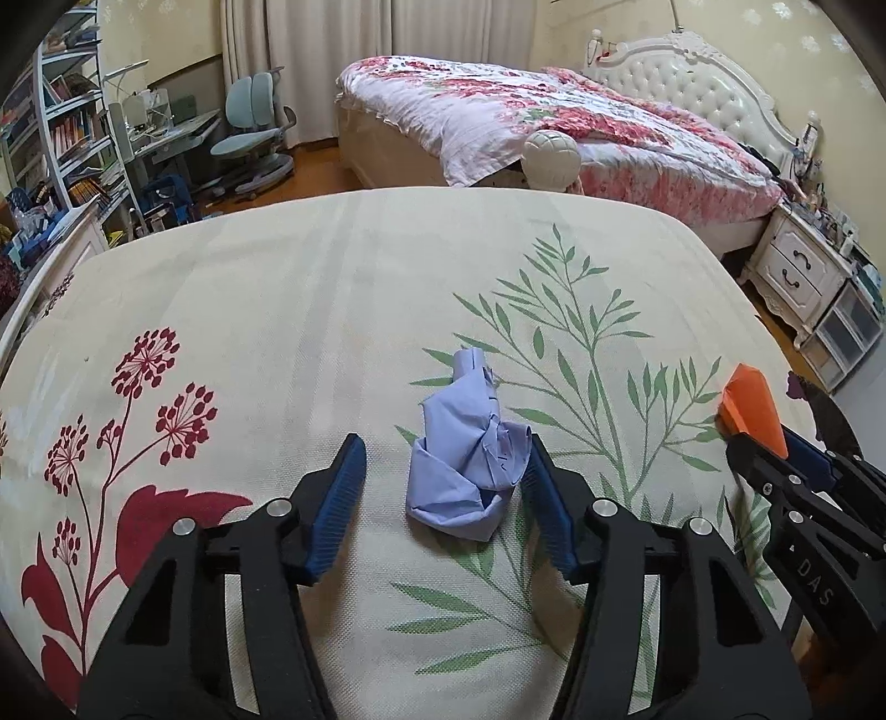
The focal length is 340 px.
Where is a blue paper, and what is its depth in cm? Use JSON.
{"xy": [469, 461], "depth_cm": 10.2}
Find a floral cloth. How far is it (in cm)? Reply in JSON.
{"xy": [657, 156], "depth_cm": 55.1}
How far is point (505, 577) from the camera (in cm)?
9.4
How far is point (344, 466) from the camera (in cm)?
9.7
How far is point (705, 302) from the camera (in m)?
0.191
